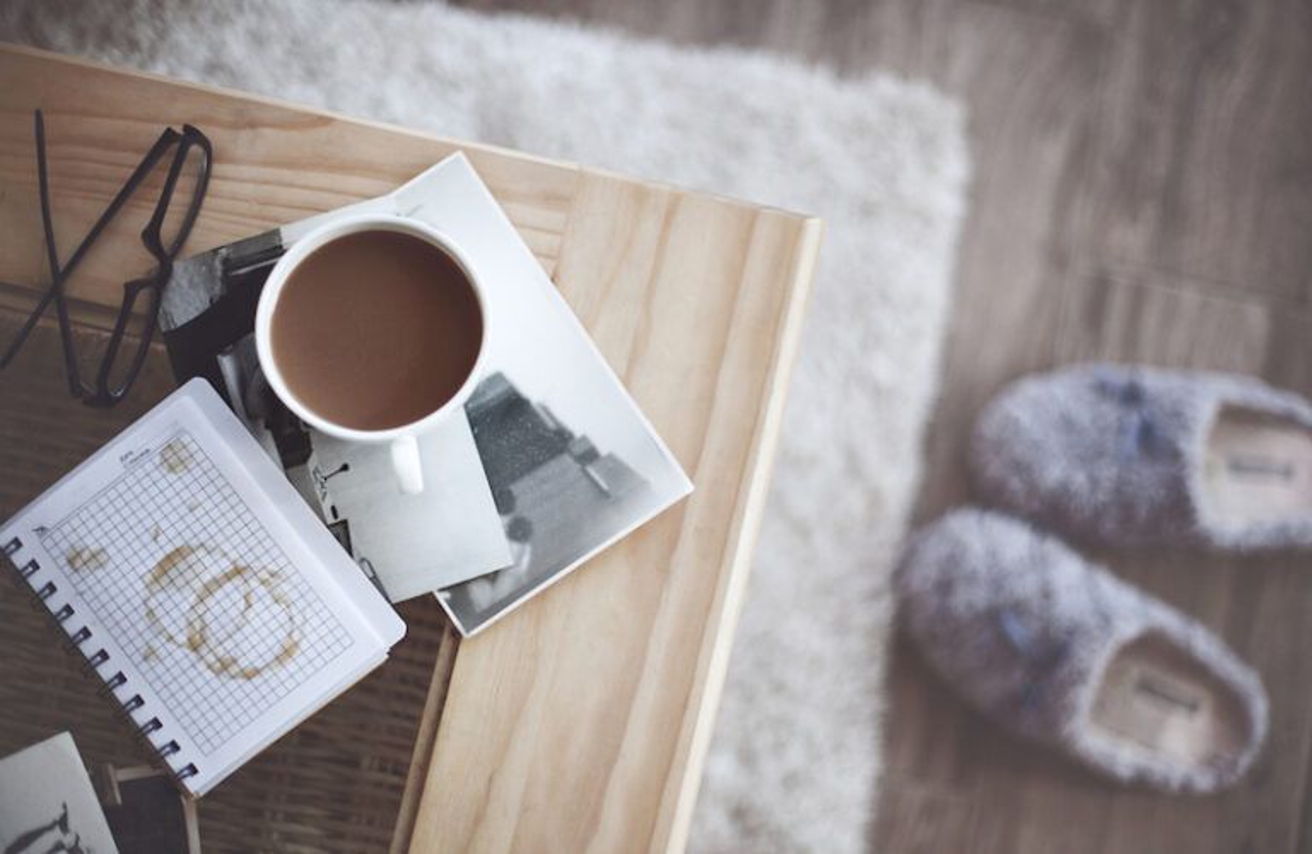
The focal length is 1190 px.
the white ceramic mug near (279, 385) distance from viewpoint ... 44 cm
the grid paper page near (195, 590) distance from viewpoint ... 47 cm
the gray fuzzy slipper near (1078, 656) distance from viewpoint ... 76 cm
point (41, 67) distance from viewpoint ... 50 cm
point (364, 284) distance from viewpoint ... 46 cm
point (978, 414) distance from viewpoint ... 82 cm
